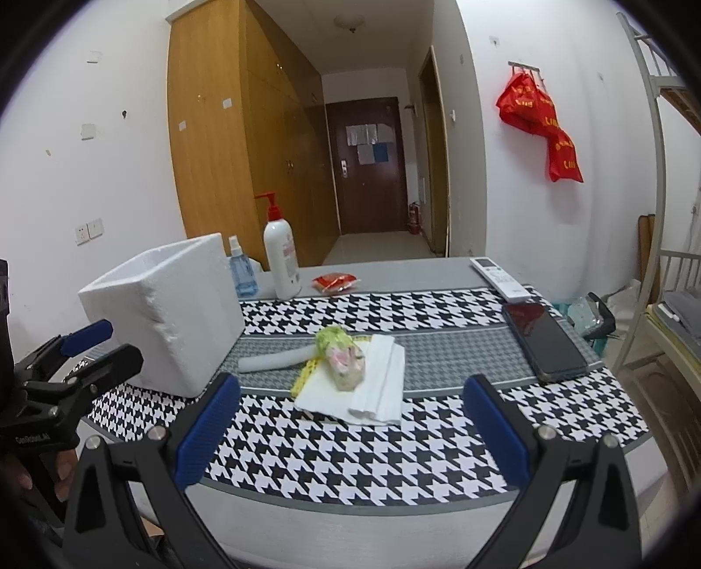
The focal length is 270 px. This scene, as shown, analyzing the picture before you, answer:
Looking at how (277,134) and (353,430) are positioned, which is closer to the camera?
(353,430)

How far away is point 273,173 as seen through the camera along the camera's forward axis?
167.1 cm

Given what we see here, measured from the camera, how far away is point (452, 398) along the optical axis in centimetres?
24.9

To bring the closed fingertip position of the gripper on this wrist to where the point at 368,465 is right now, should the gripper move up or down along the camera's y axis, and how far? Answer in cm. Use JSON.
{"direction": "down", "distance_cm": 10.4}

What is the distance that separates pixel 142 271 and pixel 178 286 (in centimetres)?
18.0

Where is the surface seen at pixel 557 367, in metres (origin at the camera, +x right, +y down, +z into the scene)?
(0.235, 0.078, 0.232)

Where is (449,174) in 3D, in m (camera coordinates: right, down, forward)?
(0.765, -0.958, 1.821)

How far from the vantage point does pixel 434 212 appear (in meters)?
2.671

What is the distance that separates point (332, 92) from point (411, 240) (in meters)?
2.492

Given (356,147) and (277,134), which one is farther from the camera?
(356,147)

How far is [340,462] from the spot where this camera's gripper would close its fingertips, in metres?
0.127

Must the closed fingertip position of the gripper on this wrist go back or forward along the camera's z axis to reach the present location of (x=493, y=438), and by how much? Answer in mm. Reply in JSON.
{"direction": "back", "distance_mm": 54}

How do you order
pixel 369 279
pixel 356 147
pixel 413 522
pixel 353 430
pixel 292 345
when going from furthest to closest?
pixel 356 147 > pixel 369 279 > pixel 292 345 > pixel 353 430 > pixel 413 522

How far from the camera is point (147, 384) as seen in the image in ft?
0.920

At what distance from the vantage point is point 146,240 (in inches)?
47.59

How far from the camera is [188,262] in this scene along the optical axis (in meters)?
0.280

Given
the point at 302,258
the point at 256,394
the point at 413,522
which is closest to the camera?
the point at 413,522

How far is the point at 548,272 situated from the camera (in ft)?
4.200

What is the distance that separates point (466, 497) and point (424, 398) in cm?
11.8

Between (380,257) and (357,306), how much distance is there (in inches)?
101.19

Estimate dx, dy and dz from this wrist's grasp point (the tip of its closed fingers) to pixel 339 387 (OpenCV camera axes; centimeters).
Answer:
(-1.3, 5.4, 13.4)

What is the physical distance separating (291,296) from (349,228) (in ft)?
11.944

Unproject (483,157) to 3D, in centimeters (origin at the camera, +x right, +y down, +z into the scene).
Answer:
(67.3, -71.3, 110.3)

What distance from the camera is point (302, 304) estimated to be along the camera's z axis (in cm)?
47.7

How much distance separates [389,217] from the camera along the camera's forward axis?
3841mm

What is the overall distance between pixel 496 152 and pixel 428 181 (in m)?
1.768

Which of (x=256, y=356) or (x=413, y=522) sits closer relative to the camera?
(x=413, y=522)
